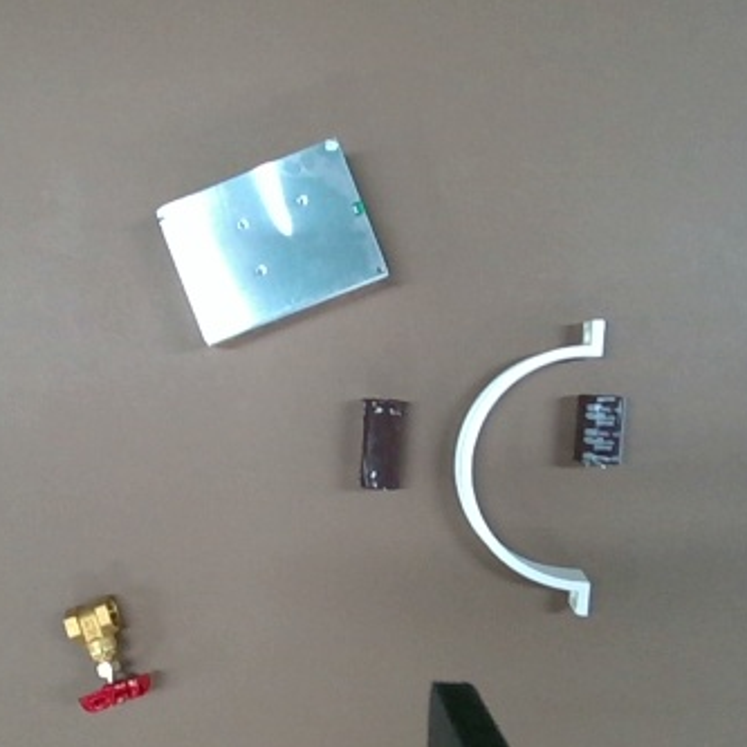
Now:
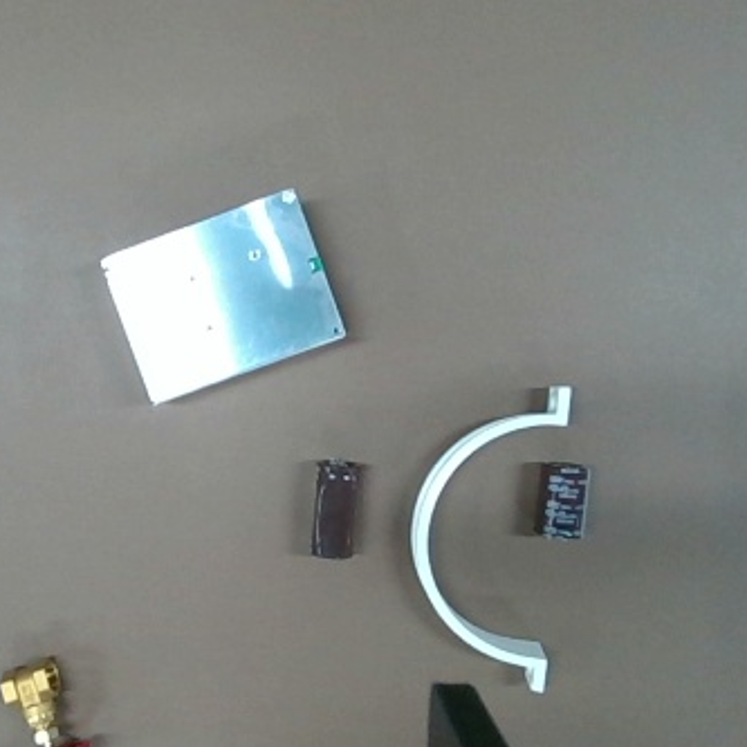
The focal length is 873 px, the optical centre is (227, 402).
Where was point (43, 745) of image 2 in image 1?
[106, 678]
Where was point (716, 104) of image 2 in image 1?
[735, 50]
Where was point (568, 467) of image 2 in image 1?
[604, 397]
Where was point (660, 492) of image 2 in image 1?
[694, 421]
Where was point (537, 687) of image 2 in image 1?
[581, 611]
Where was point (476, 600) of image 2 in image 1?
[519, 528]
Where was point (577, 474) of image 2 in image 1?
[613, 402]
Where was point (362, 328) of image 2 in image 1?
[402, 271]
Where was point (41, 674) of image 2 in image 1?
[103, 609]
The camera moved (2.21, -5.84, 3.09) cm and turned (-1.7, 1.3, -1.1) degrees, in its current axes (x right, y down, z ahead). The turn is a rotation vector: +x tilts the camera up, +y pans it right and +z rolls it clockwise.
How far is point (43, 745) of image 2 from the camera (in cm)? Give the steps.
In image 1: (106, 678)
Lens distortion: small
Corrected for the turn = (106, 678) rotated by (1.7, -1.3, 1.1) degrees = (82, 648)
Parallax in y = 648 - 745 = -97 px
Pixels from centre = 648 - 402 = 246 px
Depth = (focal length * move down - pixels from centre * move ahead) / parallax = (873 * (-5.84) - 246 * 3.09) / (-97) = (-5098.32 - 760.14) / (-97) = -5858.46 / (-97) = 60.4 cm
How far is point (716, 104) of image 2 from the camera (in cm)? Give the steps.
In image 1: (735, 50)
Lens distortion: small
Corrected for the turn = (735, 50) rotated by (1.7, -1.3, 1.1) degrees = (722, 34)
Parallax in y = 34 - 104 = -70 px
Pixels from centre = 34 - 402 = -368 px
Depth = (focal length * move down - pixels from centre * move ahead) / parallax = (873 * (-5.84) - (-368) * 3.09) / (-70) = (-5098.32 - (-1137.12)) / (-70) = -3961.2 / (-70) = 56.6 cm
